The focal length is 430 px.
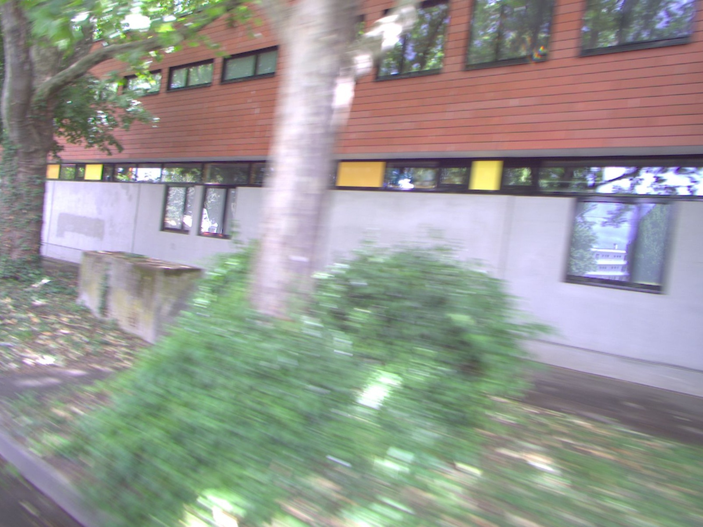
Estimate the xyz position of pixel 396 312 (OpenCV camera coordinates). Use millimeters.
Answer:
(409, 429, 3863)

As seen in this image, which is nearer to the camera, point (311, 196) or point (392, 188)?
point (311, 196)

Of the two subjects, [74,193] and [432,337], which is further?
[74,193]

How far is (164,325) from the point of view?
586cm

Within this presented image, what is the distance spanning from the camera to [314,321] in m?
3.10

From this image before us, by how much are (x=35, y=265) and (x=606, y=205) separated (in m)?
10.2

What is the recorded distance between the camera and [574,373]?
7.46m

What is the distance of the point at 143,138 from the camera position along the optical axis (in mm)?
14852

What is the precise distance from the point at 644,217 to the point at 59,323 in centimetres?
937

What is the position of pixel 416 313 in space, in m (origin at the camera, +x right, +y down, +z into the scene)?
(0.59, 0.43, 3.89)

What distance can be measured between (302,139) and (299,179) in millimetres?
289

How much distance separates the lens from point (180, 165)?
15.1m

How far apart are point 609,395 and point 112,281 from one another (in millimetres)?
7471

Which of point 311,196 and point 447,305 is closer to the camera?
point 311,196

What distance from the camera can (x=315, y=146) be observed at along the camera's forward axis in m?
3.33

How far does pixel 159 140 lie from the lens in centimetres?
1436

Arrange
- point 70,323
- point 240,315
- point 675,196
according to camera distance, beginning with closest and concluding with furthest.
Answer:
point 240,315, point 70,323, point 675,196

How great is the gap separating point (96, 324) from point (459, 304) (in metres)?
5.45

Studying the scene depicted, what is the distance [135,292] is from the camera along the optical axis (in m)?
6.09

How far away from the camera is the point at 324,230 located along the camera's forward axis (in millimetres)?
3417

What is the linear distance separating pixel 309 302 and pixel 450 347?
1316 mm

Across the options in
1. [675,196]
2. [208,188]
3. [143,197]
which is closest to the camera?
[675,196]

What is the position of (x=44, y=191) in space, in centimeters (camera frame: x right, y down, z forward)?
(-533, -120, 777)
